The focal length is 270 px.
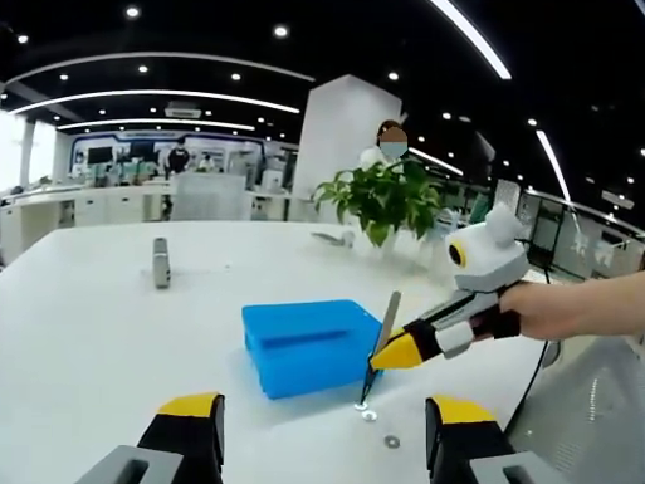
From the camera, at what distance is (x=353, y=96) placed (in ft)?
9.387

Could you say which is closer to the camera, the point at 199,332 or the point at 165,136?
the point at 199,332

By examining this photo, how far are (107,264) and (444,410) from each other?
2.244ft

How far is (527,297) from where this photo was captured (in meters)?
0.189

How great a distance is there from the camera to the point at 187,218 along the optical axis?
1510mm

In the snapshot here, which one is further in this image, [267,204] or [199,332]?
[267,204]

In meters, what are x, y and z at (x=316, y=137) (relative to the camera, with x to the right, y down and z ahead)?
(-0.085, -1.367, 3.282)

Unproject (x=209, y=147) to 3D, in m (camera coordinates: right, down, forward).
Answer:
(-2.164, -1.857, 4.567)

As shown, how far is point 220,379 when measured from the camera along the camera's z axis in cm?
25.2

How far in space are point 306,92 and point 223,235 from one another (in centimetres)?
410.2

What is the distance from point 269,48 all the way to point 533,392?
3.789 meters

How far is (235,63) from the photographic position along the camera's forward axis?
10.099 feet

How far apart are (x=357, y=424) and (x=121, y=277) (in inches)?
20.34

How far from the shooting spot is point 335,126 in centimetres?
296.2

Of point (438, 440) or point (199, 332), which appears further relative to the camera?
point (199, 332)

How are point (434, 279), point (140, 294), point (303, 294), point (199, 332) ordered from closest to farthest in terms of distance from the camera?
point (199, 332), point (140, 294), point (303, 294), point (434, 279)

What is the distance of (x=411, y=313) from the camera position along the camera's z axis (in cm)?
49.5

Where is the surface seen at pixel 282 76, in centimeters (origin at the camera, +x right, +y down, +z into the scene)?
(-62.4, -259.2, 350.6)

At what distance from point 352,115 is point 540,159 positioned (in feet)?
11.232

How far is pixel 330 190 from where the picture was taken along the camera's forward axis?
0.836 metres

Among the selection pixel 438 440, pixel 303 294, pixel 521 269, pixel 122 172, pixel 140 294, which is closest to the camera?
pixel 438 440

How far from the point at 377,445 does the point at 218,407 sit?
7.52 inches

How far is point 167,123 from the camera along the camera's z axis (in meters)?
4.146
